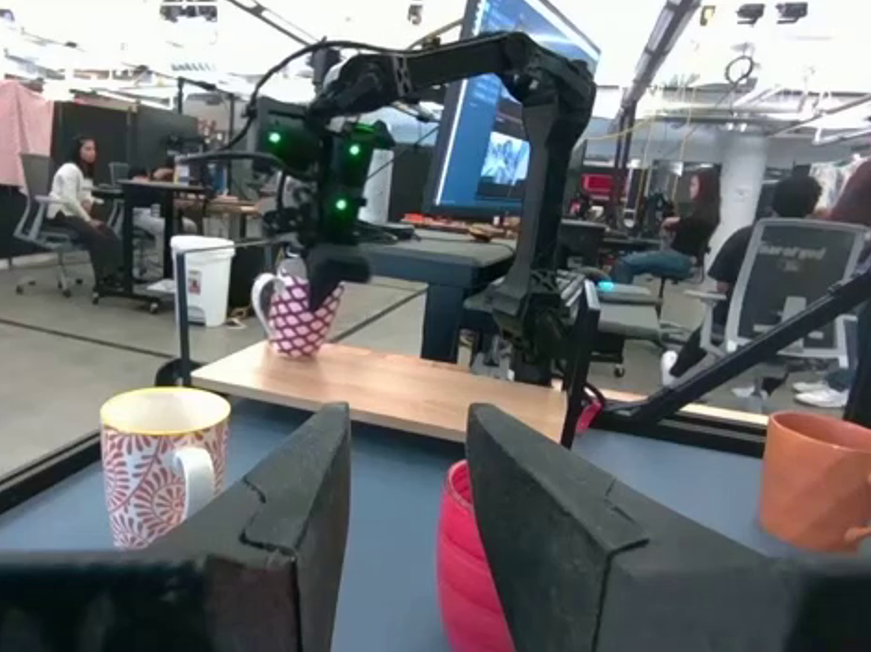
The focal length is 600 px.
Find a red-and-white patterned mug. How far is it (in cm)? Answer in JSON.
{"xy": [296, 326], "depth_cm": 73.0}
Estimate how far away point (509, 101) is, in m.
1.130
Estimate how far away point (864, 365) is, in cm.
65.8
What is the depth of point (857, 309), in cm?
69.3
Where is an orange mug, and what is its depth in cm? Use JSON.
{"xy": [827, 476], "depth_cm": 47.8}
